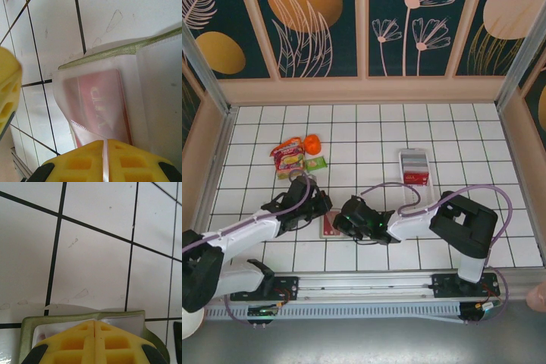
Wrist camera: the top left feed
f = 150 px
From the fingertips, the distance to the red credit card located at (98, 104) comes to 0.03 m.
